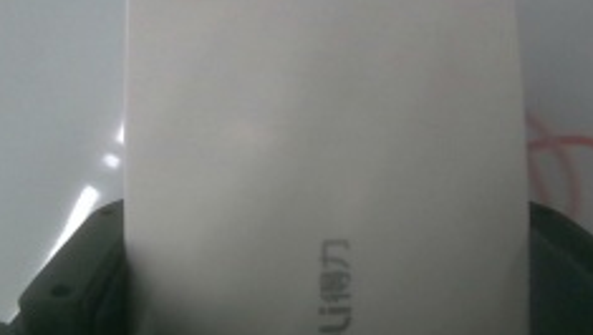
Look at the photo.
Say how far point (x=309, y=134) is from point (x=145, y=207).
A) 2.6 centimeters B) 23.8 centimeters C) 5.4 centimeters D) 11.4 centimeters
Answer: A
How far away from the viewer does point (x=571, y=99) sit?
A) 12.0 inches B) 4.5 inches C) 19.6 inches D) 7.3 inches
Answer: B
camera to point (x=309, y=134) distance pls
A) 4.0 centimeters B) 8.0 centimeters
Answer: B
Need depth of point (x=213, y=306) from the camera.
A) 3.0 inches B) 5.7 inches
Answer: A
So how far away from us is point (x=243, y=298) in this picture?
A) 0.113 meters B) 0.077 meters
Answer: B
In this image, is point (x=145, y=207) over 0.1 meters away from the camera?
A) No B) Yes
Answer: A
